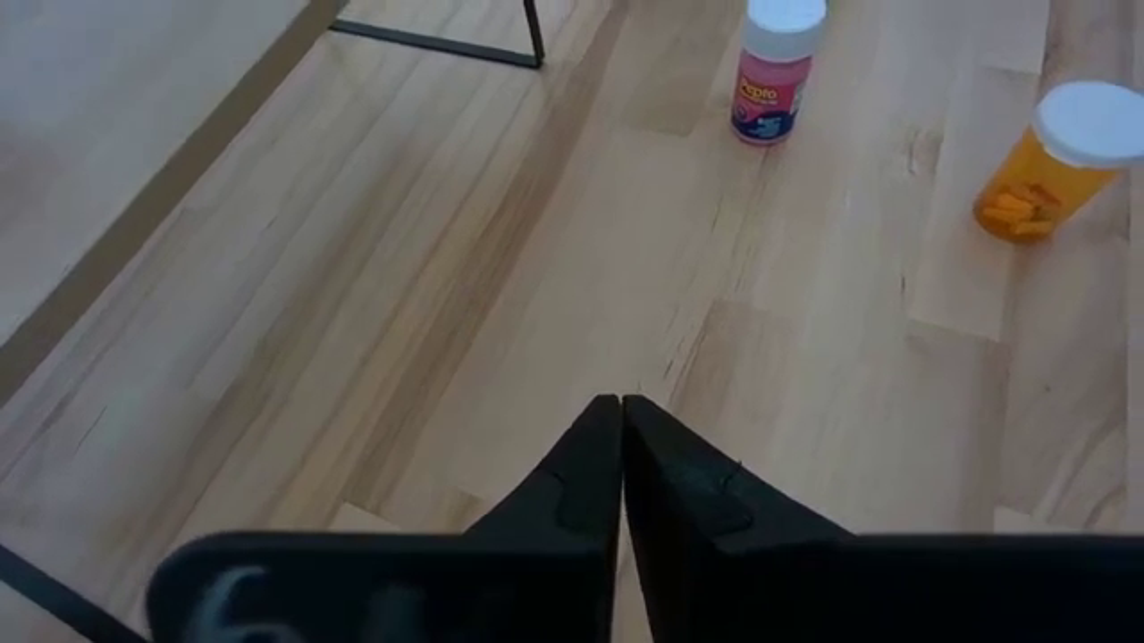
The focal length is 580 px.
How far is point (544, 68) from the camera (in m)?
0.40
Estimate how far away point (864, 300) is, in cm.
29.2
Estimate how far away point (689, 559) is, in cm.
6.9
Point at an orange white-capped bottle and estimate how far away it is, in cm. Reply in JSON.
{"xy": [1082, 141], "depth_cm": 24.2}
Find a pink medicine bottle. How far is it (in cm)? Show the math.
Position in the image: (792, 41)
Edges: (740, 64), (807, 75)
Size in the image = sqrt((807 - 740)^2 + (75 - 64)^2) = 68 px
Actual size: about 3.6 cm
Depth = focal length * actual size / size in the image = 580 * 3.6 / 68 = 30.7 cm
